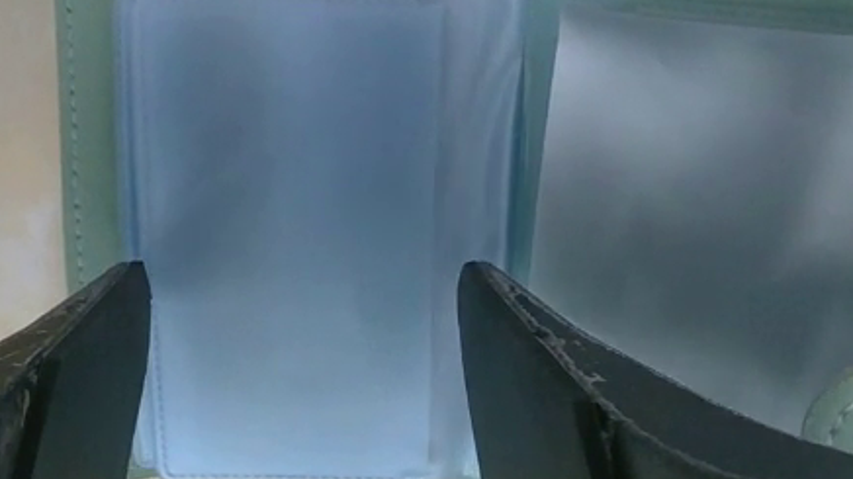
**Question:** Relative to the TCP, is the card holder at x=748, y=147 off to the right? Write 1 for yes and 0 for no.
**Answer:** 1

